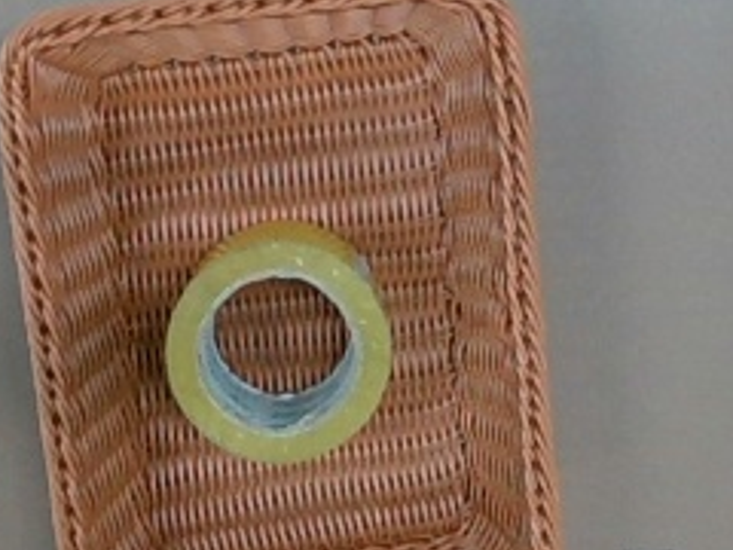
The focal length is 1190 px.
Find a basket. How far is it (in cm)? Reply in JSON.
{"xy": [355, 105], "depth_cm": 60.5}
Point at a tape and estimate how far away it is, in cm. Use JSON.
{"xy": [300, 426], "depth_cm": 57.7}
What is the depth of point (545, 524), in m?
0.585
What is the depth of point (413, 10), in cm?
56.6
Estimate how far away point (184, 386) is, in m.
0.571
